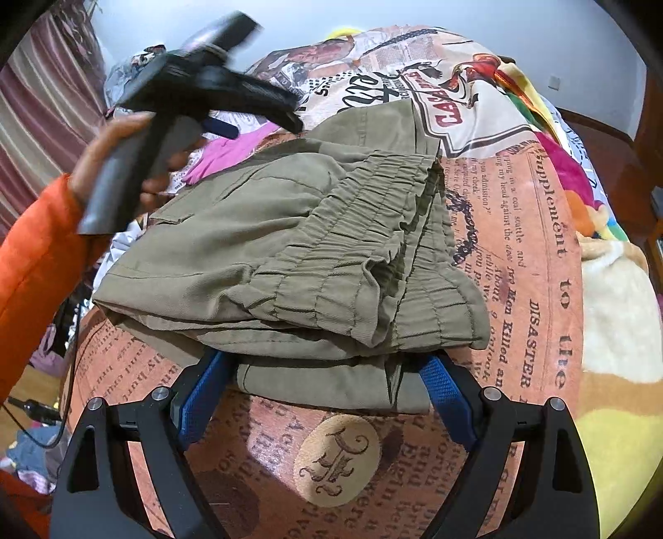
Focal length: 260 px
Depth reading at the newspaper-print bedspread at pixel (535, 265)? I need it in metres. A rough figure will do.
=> 0.15 meters
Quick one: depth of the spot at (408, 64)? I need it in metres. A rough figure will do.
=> 0.40 meters
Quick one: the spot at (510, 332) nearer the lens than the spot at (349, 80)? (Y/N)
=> Y
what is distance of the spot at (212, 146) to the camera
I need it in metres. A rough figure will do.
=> 0.51 meters
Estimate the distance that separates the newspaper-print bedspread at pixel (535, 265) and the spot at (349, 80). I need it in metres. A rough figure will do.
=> 0.41 meters
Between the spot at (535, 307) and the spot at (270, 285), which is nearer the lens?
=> the spot at (270, 285)
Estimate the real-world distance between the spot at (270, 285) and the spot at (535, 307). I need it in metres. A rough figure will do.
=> 0.18 meters
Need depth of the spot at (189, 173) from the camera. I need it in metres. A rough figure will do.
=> 0.46 meters
